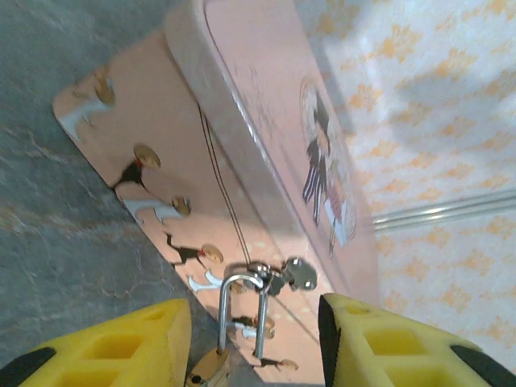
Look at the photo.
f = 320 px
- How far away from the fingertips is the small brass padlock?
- 10 cm
